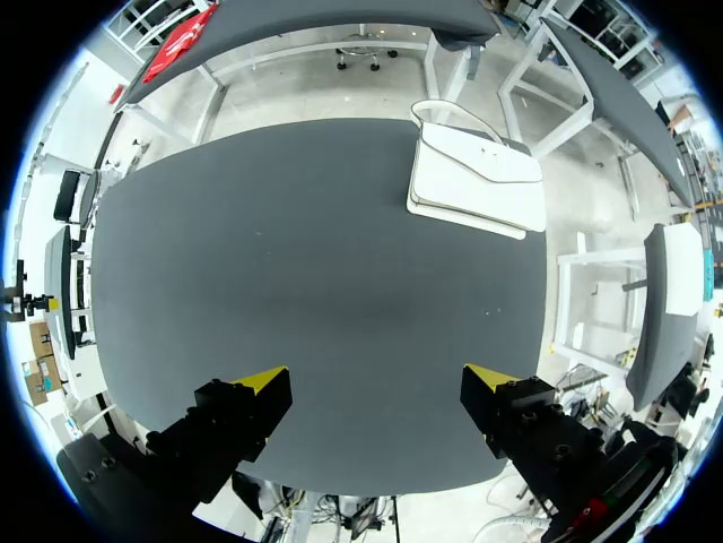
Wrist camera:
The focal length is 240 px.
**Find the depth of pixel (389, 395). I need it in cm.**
Roughly 33.0 centimeters.

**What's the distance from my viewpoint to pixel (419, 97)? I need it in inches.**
Roughly 42.2 inches.

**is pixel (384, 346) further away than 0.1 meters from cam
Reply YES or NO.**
YES.

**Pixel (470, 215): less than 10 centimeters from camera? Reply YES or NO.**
NO.

